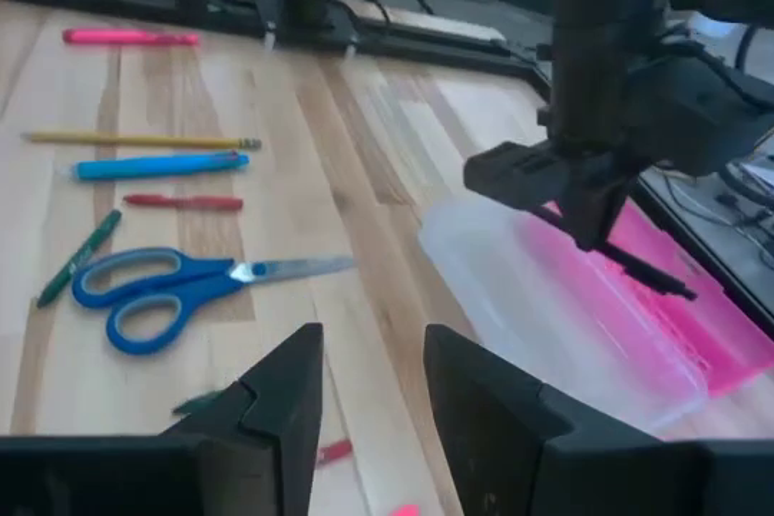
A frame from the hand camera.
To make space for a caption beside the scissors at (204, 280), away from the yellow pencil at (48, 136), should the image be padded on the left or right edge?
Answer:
Right
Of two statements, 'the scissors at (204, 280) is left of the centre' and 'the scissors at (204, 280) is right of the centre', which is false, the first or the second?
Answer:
The second
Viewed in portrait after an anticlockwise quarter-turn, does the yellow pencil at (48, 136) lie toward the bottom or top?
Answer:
Bottom
